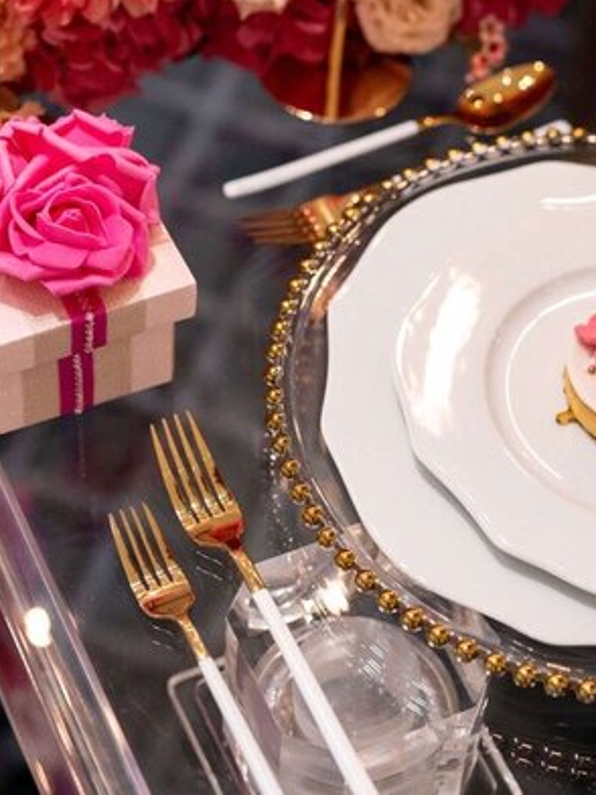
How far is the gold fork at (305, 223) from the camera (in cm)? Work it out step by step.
Opposite edges: (241, 224), (355, 195)
Physical size across the view: about 7.9 cm
Size in the image = sqrt((355 - 241)^2 + (224 - 195)^2) = 118 px
Focal length: about 1750 px
Depth = focal length * physical size / size in the image = 1750 * 7.9 / 118 = 117.2 cm
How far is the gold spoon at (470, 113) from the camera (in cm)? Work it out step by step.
Opposite edges: (228, 199), (550, 67)
Physical size across the view: about 24.5 cm
Size in the image = sqrt((550 - 228)^2 + (199 - 67)^2) = 348 px
Depth = focal length * physical size / size in the image = 1750 * 24.5 / 348 = 123.2 cm
